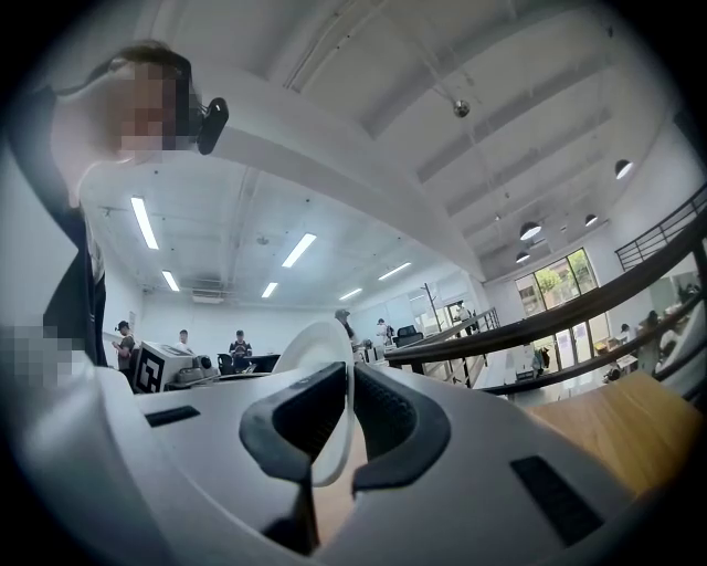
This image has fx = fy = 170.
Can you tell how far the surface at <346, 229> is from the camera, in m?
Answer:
roughly 4.299 m
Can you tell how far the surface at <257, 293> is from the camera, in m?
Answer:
roughly 5.562 m
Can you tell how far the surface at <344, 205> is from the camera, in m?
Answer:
roughly 3.495 m
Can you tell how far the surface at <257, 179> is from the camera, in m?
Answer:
roughly 2.199 m
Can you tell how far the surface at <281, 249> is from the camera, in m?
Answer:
roughly 4.305 m
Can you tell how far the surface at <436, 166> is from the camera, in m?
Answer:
roughly 2.707 m
